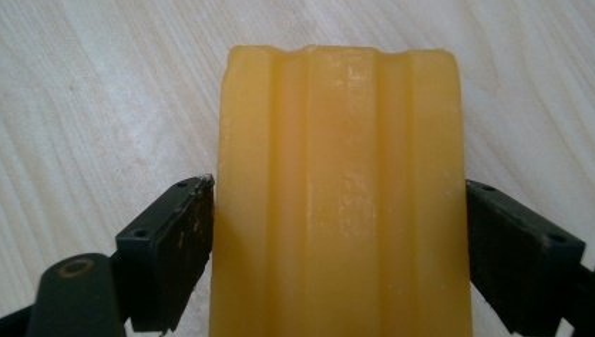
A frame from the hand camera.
depth order the spot at pixel 63,61 vs the spot at pixel 366,312 - farther: the spot at pixel 63,61
depth order the spot at pixel 187,202 vs the spot at pixel 110,122 - farther: the spot at pixel 110,122
depth order the spot at pixel 278,137 vs the spot at pixel 150,246 - farther: the spot at pixel 278,137
distance from camera to the spot at pixel 282,292: 7.7cm
distance between the spot at pixel 110,122 and the spot at pixel 150,246: 8.1cm
the spot at pixel 278,137 to the spot at pixel 63,61 straight line: 10.4cm
